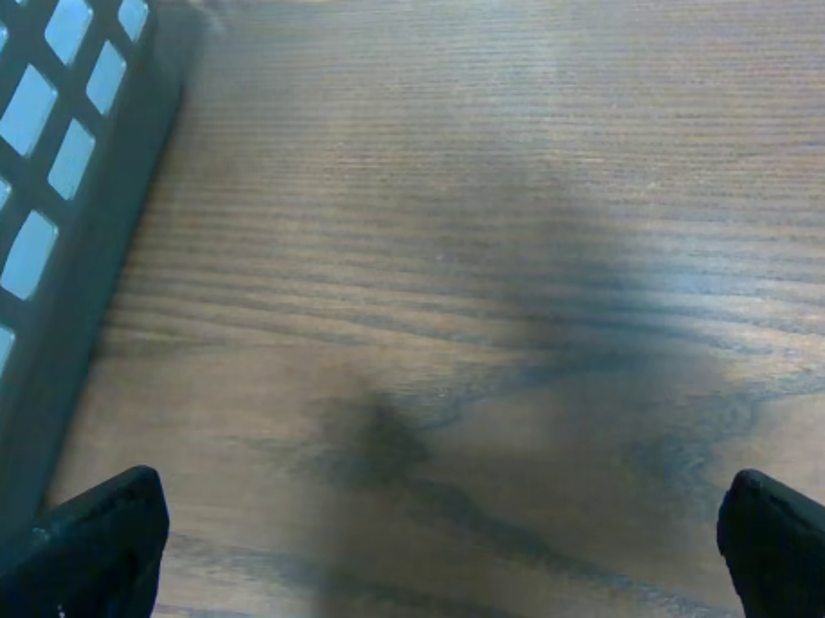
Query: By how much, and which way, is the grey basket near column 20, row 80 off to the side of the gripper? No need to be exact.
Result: left 5 inches
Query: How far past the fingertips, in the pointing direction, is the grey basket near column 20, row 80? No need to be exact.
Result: 4 inches
